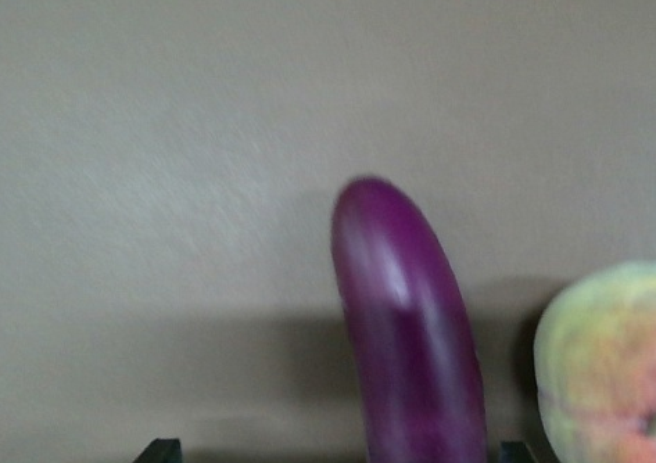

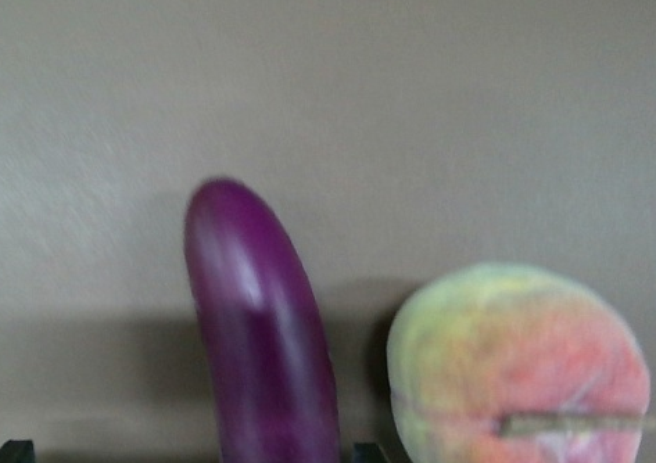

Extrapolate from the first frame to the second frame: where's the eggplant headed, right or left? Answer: left
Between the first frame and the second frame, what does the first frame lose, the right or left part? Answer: right
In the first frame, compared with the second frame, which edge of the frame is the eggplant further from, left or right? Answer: left
